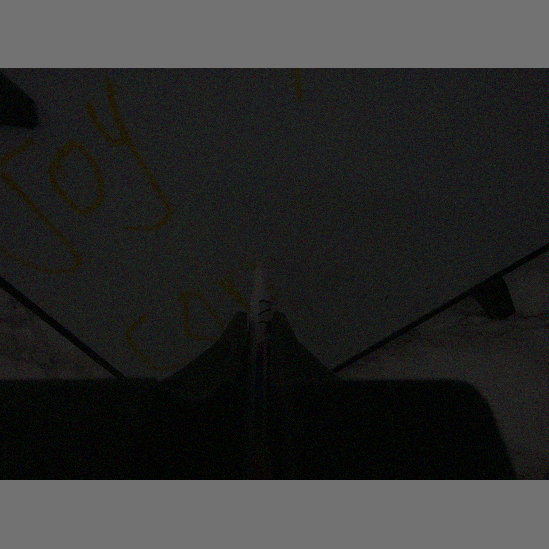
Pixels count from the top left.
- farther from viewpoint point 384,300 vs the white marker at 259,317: Point 384,300.
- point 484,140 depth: 19.9cm.
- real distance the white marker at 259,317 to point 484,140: 17.5cm.
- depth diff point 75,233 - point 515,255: -5.3cm.
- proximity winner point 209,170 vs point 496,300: Point 209,170.
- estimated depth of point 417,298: 24.9cm.
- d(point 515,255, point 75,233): 29.7cm.
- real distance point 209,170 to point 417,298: 17.2cm.
